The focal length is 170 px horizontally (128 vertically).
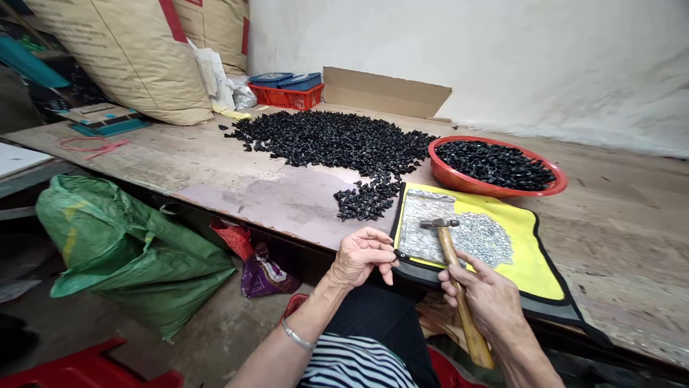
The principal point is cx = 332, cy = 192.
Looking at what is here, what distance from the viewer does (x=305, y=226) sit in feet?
1.187

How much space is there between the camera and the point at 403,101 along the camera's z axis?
0.833 m

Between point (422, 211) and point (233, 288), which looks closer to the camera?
point (422, 211)

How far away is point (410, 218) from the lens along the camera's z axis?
0.370 metres

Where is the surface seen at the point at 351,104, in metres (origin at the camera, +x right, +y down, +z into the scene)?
(0.104, -0.627, 0.912)

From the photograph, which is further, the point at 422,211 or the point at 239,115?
the point at 239,115

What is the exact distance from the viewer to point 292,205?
404 millimetres

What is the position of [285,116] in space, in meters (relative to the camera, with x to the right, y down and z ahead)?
(-0.209, -0.456, 0.761)

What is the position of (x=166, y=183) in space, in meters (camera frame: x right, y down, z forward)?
(-0.438, -0.034, 0.450)

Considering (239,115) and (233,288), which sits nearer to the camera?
(239,115)

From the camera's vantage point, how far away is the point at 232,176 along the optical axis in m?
0.473

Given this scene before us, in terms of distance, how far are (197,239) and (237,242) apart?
40.9 cm

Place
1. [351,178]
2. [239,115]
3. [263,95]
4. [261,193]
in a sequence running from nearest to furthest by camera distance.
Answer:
[261,193] → [351,178] → [239,115] → [263,95]

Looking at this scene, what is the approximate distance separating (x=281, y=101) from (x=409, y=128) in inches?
25.15

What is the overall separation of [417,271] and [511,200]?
1.339ft

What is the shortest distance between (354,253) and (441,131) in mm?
837

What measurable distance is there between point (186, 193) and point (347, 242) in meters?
0.432

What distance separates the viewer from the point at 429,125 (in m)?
0.799

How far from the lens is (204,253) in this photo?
2.528ft

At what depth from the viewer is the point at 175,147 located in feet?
1.877

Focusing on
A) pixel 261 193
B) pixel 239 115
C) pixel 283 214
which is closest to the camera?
pixel 283 214

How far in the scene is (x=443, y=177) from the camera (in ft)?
1.455

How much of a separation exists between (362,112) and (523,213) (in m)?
0.819
